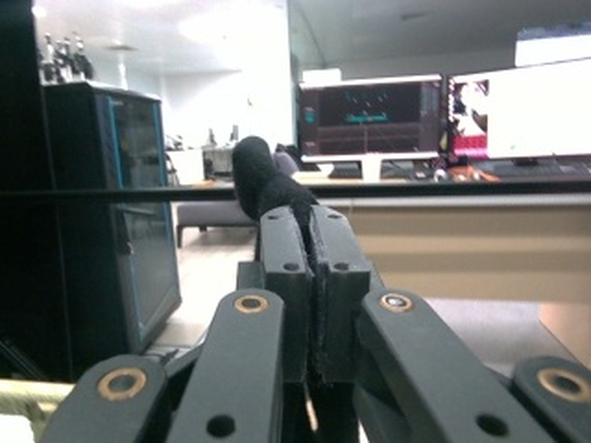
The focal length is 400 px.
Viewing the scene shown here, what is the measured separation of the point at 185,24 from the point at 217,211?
204.1 cm

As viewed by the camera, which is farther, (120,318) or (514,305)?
(514,305)

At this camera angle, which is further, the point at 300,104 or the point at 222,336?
the point at 300,104

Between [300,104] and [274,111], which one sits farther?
[274,111]

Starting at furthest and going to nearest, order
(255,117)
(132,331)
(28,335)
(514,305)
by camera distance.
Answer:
(255,117), (514,305), (132,331), (28,335)

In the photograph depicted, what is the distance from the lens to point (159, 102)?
186.6 centimetres

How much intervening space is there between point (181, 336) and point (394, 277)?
1.049 meters

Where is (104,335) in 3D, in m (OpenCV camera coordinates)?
(-0.727, 0.432, 1.476)

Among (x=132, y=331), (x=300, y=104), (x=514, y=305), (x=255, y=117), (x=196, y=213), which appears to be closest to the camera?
(x=132, y=331)

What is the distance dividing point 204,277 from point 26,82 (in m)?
1.715

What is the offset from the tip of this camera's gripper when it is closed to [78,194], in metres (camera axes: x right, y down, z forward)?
(-0.639, -0.085, 1.023)

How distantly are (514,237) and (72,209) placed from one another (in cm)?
152.5

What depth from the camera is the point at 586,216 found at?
1360mm

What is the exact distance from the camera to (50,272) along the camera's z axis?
1.295 metres

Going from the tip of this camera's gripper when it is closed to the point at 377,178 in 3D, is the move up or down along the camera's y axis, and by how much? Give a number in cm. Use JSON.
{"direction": "up", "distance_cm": 16.6}

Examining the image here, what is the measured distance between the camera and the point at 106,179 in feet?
4.512

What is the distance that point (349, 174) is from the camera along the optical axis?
1701 mm

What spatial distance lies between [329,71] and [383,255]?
2.883 metres

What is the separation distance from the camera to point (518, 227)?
4.568 feet

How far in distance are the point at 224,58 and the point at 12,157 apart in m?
3.183

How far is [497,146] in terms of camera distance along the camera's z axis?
167.4 centimetres

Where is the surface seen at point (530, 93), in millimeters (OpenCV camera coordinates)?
(908, -497, 1608)

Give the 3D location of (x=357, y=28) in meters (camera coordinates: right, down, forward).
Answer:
(0.566, -1.787, 3.745)

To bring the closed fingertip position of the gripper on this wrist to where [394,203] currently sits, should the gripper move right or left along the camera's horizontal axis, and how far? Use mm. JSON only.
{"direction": "right", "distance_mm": 337}

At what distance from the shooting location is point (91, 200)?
1135 millimetres

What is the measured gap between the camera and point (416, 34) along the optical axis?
3707 mm

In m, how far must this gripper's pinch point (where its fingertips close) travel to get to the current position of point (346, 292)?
0.034
